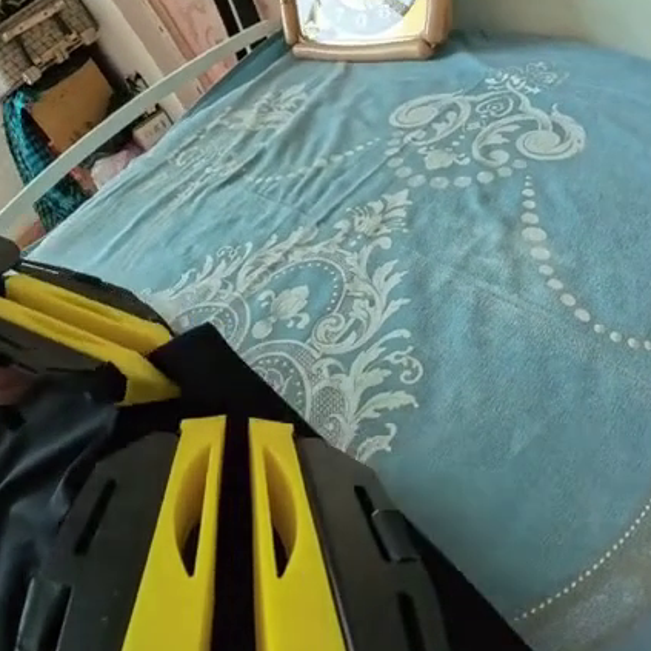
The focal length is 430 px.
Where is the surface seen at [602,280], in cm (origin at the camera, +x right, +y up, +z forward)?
(21.9, 4.6, 31.5)

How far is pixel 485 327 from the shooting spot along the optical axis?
320 millimetres

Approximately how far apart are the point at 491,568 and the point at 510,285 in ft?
0.703

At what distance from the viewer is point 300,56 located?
909 millimetres

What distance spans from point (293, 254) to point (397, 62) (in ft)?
1.767

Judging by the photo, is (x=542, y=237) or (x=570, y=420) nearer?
(x=570, y=420)

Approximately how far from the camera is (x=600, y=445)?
23.5 centimetres

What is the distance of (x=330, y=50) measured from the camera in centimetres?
84.2

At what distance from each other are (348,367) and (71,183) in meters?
2.490

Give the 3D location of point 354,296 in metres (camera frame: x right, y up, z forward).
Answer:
(0.026, 0.026, 0.384)

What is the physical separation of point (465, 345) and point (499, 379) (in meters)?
0.037

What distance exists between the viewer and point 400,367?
0.318 meters

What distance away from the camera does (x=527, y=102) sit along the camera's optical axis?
1.718 ft

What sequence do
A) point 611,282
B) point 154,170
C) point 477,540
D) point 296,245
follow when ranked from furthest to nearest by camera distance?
point 154,170 → point 296,245 → point 611,282 → point 477,540

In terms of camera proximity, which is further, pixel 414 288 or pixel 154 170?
pixel 154 170

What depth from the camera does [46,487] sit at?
32.2 cm

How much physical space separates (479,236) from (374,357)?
0.157 metres

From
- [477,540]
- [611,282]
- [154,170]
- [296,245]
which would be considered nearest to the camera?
[477,540]

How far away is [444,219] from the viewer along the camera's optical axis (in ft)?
1.364

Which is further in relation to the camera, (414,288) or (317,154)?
(317,154)

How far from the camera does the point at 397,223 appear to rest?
1.411 feet

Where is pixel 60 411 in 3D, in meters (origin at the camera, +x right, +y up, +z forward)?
(-0.272, -0.079, 0.382)

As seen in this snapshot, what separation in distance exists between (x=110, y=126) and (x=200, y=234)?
0.508 m
